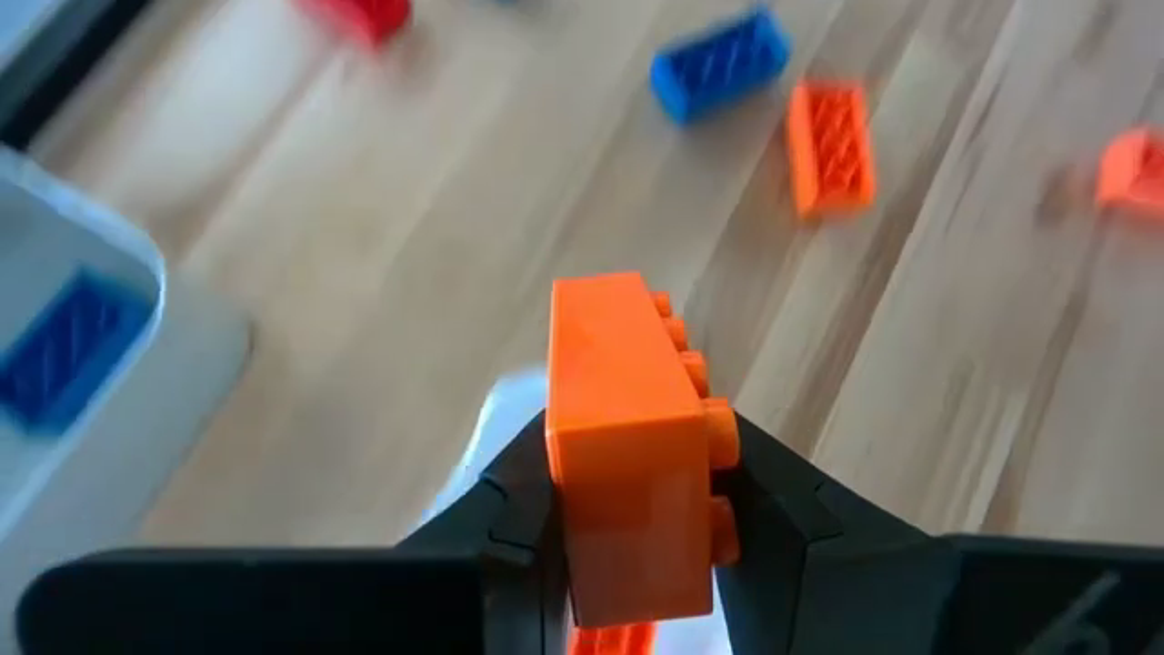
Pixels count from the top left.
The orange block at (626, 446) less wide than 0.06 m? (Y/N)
Y

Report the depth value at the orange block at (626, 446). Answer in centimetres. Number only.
7.4

